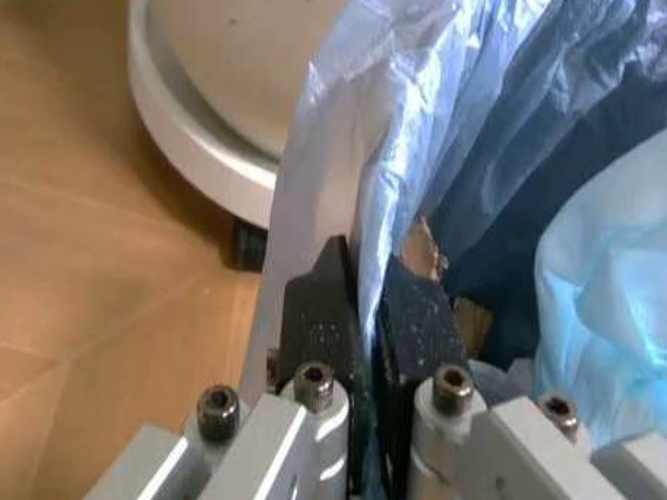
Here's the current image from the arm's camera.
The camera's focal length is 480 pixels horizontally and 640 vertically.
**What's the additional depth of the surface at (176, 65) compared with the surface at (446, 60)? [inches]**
13.2

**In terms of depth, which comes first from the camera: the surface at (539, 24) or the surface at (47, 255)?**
surface at (539, 24)

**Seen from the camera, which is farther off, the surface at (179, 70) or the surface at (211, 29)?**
surface at (179, 70)

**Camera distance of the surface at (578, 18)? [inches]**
6.4

